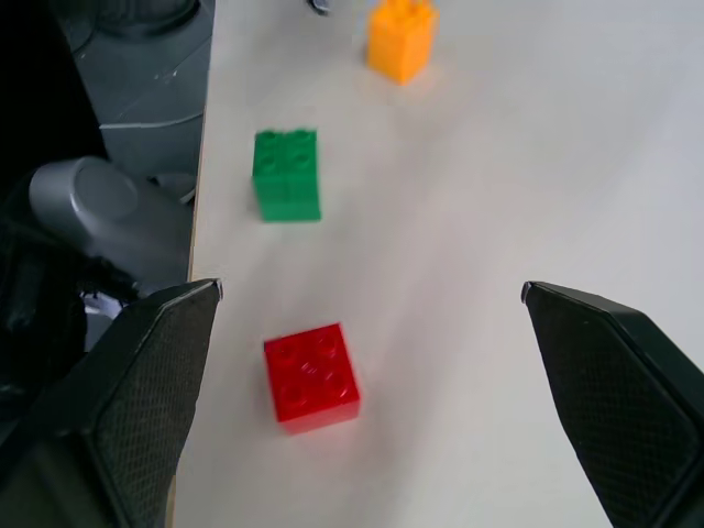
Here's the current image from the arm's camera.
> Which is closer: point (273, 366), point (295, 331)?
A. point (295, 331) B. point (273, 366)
B. point (273, 366)
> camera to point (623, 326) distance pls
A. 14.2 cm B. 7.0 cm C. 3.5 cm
B. 7.0 cm
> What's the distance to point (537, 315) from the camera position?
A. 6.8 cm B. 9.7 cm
B. 9.7 cm
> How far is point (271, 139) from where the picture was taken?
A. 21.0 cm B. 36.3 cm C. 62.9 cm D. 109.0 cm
A. 21.0 cm
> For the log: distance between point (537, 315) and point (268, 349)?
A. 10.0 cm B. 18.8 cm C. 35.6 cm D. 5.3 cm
A. 10.0 cm
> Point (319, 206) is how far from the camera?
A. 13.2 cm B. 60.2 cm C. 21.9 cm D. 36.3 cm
C. 21.9 cm
